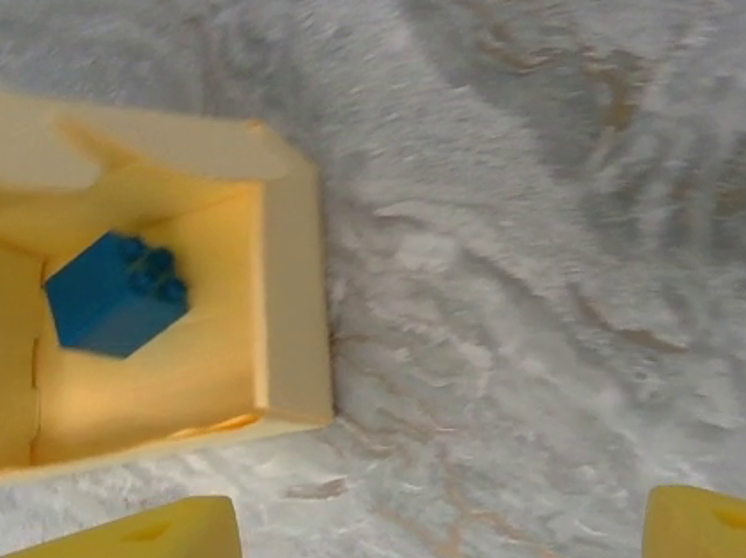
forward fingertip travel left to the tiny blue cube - 16 centimeters.
